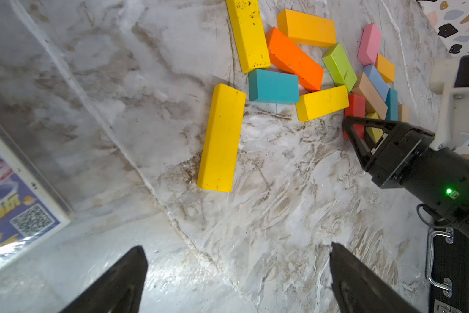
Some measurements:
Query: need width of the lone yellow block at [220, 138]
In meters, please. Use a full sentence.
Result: The real width of the lone yellow block at [220, 138] is roughly 0.03 m.
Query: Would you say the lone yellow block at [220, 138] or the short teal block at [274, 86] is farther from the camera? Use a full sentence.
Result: Of the lone yellow block at [220, 138] and the short teal block at [274, 86], the camera is farther from the short teal block.
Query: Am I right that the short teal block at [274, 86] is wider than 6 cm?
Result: no
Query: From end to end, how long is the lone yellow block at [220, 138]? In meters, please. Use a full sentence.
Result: Judging from the image, the lone yellow block at [220, 138] is about 0.09 m long.
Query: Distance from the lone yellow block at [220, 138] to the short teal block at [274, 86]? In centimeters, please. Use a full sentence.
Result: Going straight from the short teal block at [274, 86] to the lone yellow block at [220, 138] covers 8 cm.
